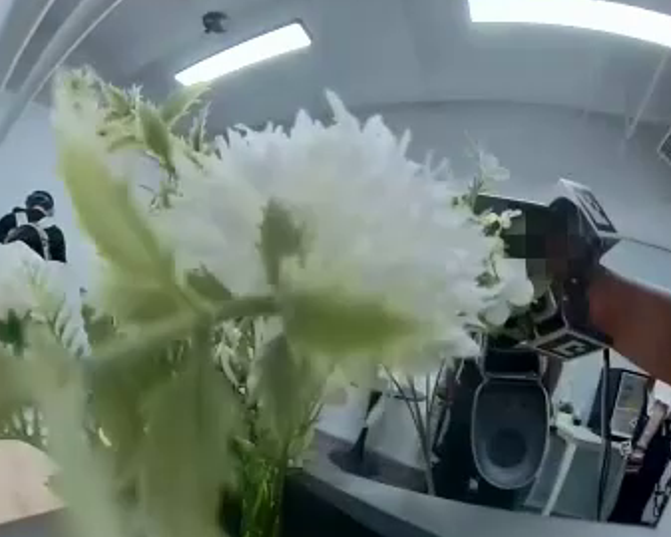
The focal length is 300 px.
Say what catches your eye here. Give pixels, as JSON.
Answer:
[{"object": "green stems", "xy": [255, 514]}]

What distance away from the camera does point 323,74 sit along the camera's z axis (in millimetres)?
2684

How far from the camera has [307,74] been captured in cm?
269.7

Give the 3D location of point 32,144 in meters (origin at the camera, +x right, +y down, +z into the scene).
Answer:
(-2.474, -1.232, 1.729)

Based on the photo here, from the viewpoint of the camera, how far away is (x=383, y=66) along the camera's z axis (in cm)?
253.6

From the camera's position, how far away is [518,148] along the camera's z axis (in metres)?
2.705

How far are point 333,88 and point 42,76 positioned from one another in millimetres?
2482

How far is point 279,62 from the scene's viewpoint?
254.1 centimetres

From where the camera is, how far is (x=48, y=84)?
177.6cm

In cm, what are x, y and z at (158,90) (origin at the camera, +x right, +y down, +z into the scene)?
(-174.9, -199.5, 268.0)

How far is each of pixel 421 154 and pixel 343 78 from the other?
1026 mm

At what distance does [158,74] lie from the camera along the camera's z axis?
2455 millimetres

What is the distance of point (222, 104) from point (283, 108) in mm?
698

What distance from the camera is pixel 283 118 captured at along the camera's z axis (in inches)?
133.95
